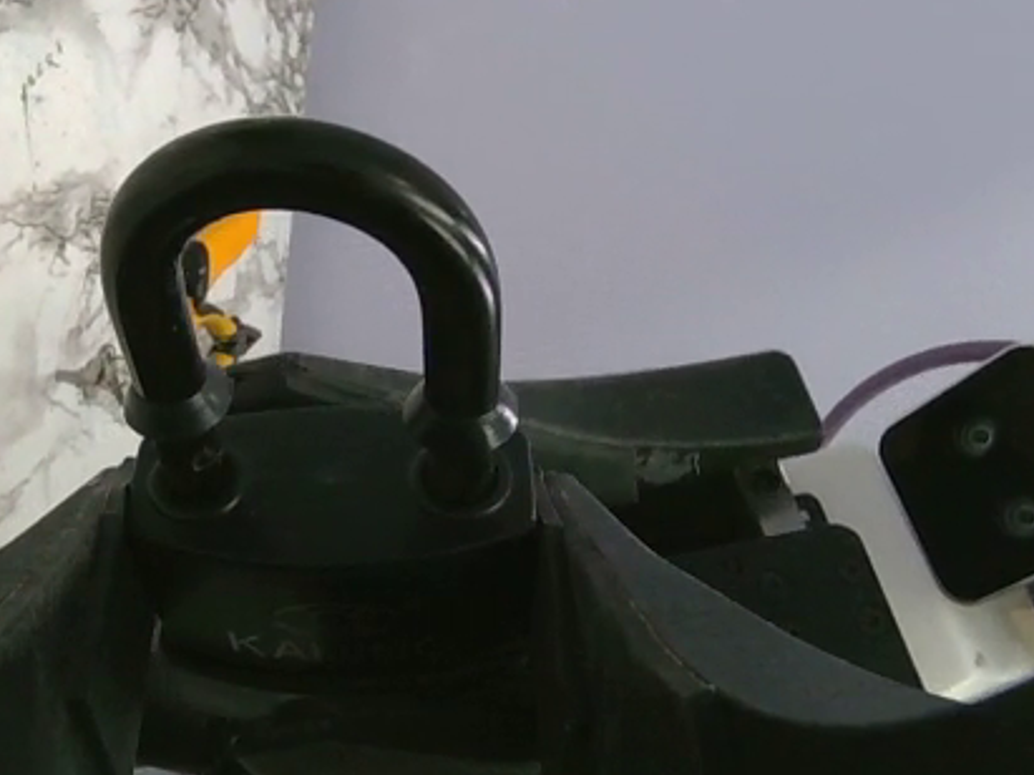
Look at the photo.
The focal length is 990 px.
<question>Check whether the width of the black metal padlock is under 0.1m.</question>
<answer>yes</answer>
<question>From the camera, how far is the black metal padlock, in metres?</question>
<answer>The image puts the black metal padlock at a depth of 0.12m.</answer>
